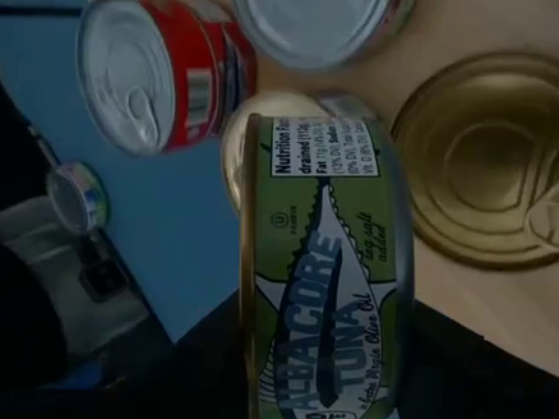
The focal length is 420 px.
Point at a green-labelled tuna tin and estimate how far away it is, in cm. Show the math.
Location: (326, 236)
Edges: (240, 271), (412, 271)
Apparent size = 412 − 240 = 172 px
Actual size ≈ 3.3 cm
Depth = focal length × actual size / apparent size = 420 × 3.3 / 172 = 8.1 cm
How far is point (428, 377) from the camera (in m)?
0.077
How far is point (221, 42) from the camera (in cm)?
21.8
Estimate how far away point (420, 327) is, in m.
0.080
